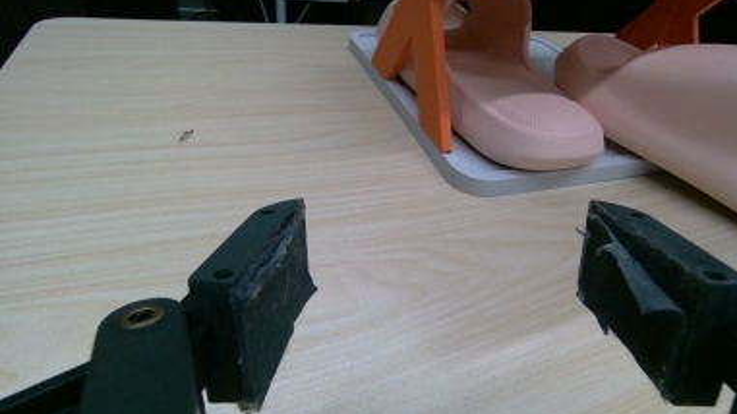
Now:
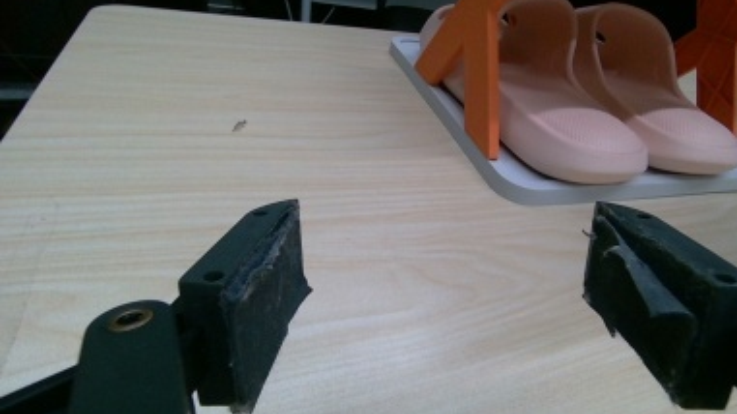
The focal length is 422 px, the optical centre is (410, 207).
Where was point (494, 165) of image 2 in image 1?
[448, 158]
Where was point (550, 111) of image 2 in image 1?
[503, 99]
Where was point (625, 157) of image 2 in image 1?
[581, 141]
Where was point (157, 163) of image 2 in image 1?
[97, 181]
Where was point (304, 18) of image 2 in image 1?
[279, 17]
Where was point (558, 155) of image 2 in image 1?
[511, 144]
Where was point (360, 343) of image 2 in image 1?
[300, 353]
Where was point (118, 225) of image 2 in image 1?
[51, 249]
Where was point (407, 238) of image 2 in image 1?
[355, 241]
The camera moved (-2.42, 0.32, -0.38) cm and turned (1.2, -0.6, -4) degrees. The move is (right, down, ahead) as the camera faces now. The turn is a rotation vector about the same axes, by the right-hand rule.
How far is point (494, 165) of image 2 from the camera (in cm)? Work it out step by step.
Same point in image 1: (448, 158)
Lens distortion: small
Without the rotation = (448, 158) rotated by (-1.2, 0.6, 4) degrees = (455, 170)
Shift in x = 455 − 494 = -39 px
Pixels from centre = 455 − 410 = 45 px
Depth = (focal length × move right − pixels from centre × move ahead) / shift = (422 × (-2.42) − 45 × (-0.38)) / (-39) = (-1021.24 − (-17.1)) / (-39) = -1004.14 / (-39) = 25.7 cm
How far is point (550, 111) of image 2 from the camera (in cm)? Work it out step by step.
Same point in image 1: (503, 99)
Lens distortion: small
Without the rotation = (503, 99) rotated by (-1.2, 0.6, 4) degrees = (514, 115)
Shift in x = 514 − 550 = -36 px
Pixels from centre = 514 − 410 = 104 px
Depth = (focal length × move right − pixels from centre × move ahead) / shift = (422 × (-2.42) − 104 × (-0.38)) / (-36) = (-1021.24 − (-39.52)) / (-36) = -981.72 / (-36) = 27.3 cm
